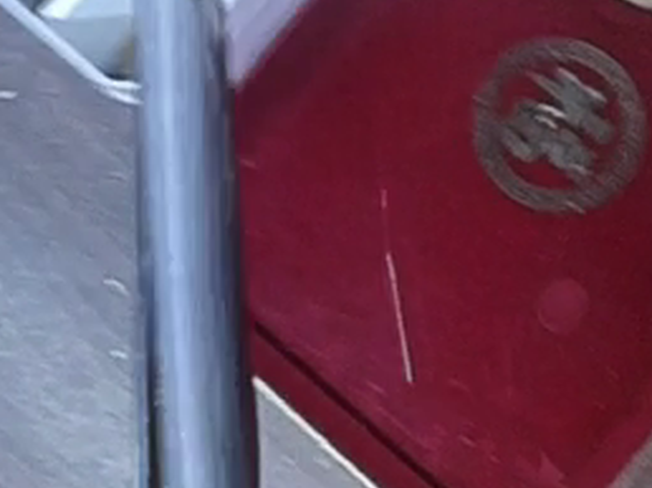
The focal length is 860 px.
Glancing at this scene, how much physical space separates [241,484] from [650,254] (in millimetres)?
204

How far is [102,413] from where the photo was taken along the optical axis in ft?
0.919

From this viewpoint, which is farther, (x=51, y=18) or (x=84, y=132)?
(x=84, y=132)

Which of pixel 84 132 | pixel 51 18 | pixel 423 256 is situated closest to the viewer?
pixel 51 18

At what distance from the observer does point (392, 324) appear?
0.869ft

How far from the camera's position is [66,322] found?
0.286 meters

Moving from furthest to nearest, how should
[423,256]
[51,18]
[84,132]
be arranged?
[84,132]
[423,256]
[51,18]

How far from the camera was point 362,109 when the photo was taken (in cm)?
27.4

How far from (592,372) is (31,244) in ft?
0.634

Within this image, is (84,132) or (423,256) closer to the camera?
(423,256)

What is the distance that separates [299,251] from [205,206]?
0.604 ft

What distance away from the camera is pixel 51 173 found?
0.293 m

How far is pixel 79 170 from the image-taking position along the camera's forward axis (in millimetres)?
291

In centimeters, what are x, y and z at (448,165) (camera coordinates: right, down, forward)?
(3.8, -2.4, 26.7)

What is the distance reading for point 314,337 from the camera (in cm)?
26.9

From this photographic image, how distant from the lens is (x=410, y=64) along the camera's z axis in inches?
10.72

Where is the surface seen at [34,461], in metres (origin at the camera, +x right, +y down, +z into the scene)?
(-0.099, 0.078, 0.282)

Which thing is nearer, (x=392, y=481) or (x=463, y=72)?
(x=392, y=481)

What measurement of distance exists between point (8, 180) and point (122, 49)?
0.067 metres

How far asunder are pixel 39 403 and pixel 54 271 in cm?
4.7

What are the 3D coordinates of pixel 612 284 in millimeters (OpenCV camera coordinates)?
(88, 14, 254)

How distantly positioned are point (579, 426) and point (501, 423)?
24 millimetres

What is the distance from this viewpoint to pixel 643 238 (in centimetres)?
25.4
